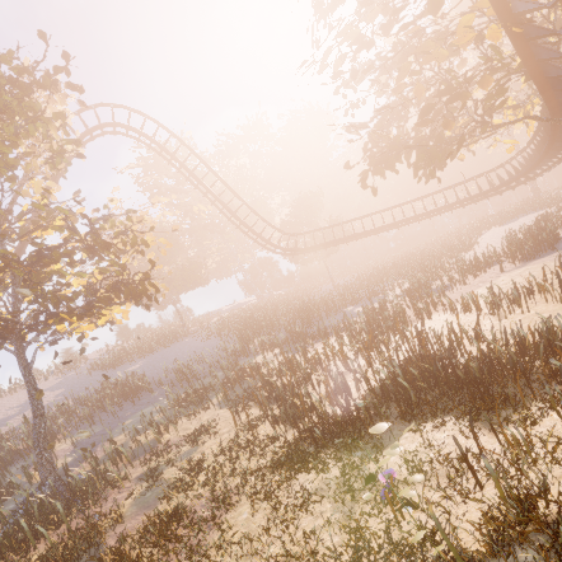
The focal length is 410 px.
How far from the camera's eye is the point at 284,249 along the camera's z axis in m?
35.4

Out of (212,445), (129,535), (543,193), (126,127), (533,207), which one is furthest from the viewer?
(543,193)

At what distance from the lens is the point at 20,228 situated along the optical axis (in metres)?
20.7

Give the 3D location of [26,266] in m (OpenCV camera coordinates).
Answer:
(-8.33, -0.39, 14.62)

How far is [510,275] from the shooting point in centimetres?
2003

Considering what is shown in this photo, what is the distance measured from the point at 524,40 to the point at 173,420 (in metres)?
20.2

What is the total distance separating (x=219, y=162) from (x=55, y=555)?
50589 millimetres

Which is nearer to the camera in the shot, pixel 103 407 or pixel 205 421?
pixel 205 421

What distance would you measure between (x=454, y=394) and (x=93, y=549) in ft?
34.6

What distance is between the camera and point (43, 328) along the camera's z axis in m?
15.5

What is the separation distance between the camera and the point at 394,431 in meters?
10.5

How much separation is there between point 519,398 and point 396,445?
459cm

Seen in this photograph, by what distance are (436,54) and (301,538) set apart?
1350 cm

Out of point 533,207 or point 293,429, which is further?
point 533,207

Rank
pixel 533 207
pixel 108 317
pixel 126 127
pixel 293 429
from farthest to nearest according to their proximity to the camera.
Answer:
pixel 533 207 > pixel 126 127 > pixel 108 317 > pixel 293 429

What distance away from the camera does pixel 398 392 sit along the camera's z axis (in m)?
12.0

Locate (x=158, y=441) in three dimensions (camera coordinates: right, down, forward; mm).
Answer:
(-5142, 6945, 17618)

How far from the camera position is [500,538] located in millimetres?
5376

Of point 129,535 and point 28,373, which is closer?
point 129,535

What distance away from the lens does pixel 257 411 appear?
1669 cm

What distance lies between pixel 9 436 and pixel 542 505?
30.9 m

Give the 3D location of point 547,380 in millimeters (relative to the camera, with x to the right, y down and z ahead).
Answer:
(6578, 2473, 9204)

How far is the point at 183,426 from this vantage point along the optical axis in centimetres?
1861
